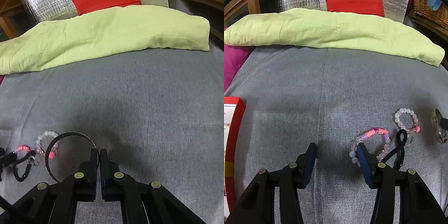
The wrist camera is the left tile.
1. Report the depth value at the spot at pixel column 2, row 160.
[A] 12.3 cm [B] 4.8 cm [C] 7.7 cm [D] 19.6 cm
[A]
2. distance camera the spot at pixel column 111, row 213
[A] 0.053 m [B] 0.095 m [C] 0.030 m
[B]
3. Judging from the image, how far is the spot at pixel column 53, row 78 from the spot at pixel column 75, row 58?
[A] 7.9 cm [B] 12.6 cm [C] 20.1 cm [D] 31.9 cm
[A]
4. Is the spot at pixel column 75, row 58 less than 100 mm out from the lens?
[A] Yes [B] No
[B]
